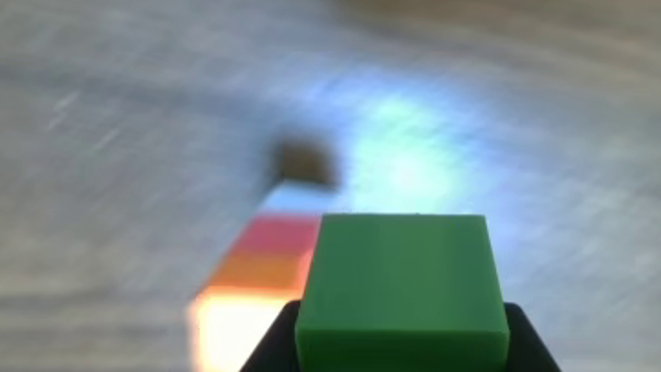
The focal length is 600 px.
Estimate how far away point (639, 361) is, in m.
0.251
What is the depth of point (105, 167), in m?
0.233
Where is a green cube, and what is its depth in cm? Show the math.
Location: (403, 319)
Opposite edges: (297, 339), (507, 342)
Size in the image = √((507 − 297)² + (342 − 339)²) = 210 px
True size ≈ 2.7 cm
Depth = focal length × true size ÷ size in the image = 600 × 2.7 ÷ 210 = 7.7 cm
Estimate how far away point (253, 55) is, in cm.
21.7
